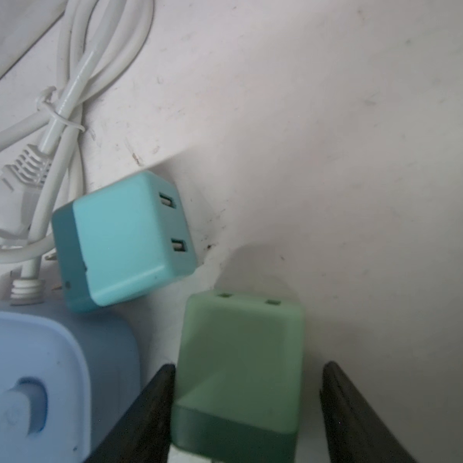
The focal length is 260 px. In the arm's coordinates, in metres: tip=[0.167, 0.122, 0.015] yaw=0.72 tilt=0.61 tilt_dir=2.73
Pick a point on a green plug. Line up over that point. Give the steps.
Green plug: at (240, 348)
Where the gripper would land: (246, 375)
Offset right in the image ~ 0.003 m
Offset up in the image ~ 0.016 m
Image right, in the arm's axes = (cos(yaw), sin(yaw)) = (cos(0.72), sin(0.72)) = (0.752, 0.659)
Image up, in the arm's axes = (-sin(yaw), cos(yaw)) = (-0.659, 0.752)
Move = offset right * image right + offset up * image up = 0.003 * (0.752, 0.659) + 0.016 * (-0.659, 0.752) = (-0.008, 0.014) m
Target = tip + move = (0.167, 0.122) + (-0.008, 0.014) = (0.159, 0.136) m
Distance to move = sqrt((-0.008)**2 + 0.014**2) = 0.016 m
Lined up before the move (within 0.02 m)? 0.016 < 0.02, so yes
